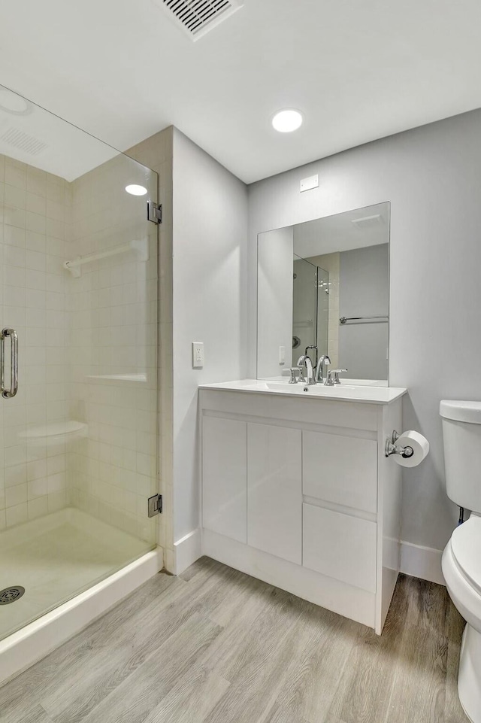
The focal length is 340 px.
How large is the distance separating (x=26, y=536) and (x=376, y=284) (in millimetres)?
2014

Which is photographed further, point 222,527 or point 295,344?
point 295,344

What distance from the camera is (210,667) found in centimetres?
119

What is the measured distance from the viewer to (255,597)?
1.53 meters

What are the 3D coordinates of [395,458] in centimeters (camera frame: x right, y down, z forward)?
(64, 40, 140)

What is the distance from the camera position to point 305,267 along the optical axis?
2047mm

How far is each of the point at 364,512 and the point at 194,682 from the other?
0.83 metres

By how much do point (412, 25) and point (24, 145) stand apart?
1.48 metres

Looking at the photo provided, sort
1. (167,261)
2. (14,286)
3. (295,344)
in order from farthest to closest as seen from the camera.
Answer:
(295,344), (167,261), (14,286)

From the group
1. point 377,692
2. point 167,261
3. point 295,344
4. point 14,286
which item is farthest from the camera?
point 295,344

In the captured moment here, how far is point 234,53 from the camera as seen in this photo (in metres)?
1.25

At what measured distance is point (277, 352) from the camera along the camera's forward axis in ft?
7.11

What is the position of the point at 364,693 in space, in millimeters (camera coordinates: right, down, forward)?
(400, 1072, 1092)

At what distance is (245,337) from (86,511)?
1.32 meters

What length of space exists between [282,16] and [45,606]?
227 centimetres

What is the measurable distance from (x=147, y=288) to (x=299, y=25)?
1.17m

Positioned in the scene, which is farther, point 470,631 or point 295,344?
point 295,344

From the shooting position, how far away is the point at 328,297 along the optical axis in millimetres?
1942

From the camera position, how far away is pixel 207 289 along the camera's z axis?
1887mm

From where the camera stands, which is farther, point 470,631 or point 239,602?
point 239,602

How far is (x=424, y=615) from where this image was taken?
1422 millimetres

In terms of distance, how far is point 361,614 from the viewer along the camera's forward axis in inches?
53.7

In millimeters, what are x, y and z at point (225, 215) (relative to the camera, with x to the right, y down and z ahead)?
(-88, -879, 2035)
